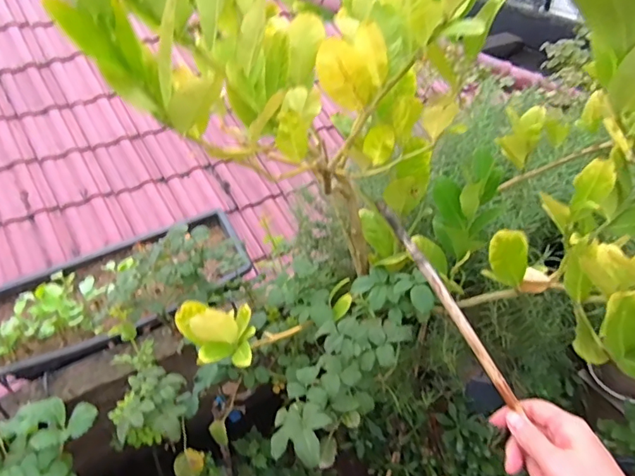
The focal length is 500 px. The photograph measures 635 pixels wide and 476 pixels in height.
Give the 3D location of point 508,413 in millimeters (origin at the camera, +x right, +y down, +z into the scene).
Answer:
(174, 159, 454)

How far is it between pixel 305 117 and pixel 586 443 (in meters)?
0.343

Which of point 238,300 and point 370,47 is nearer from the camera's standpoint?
point 370,47

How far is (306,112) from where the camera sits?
1.252 ft

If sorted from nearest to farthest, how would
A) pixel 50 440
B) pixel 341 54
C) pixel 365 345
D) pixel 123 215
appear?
pixel 341 54 → pixel 365 345 → pixel 50 440 → pixel 123 215

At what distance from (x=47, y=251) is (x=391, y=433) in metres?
2.030

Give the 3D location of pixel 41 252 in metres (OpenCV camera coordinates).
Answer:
(-1.341, 0.072, 2.429)

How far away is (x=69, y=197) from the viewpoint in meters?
2.572

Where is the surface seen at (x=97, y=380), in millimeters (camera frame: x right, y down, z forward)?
(-374, 242, 850)

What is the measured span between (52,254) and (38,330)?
1.763 meters

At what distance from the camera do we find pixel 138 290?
2.397 feet

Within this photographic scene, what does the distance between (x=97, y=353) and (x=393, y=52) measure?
76.7 cm

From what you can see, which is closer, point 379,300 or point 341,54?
point 341,54

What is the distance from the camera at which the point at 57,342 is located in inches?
34.94

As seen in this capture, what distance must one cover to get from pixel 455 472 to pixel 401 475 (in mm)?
137

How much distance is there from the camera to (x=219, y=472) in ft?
3.026

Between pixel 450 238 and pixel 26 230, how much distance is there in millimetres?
2451

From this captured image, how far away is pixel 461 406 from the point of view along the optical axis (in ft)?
3.394

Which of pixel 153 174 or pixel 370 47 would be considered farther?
pixel 153 174

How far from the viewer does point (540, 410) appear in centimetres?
44.7

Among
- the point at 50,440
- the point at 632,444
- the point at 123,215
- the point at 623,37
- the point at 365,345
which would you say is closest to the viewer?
the point at 623,37

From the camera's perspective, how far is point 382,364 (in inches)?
22.77

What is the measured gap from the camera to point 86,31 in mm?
238
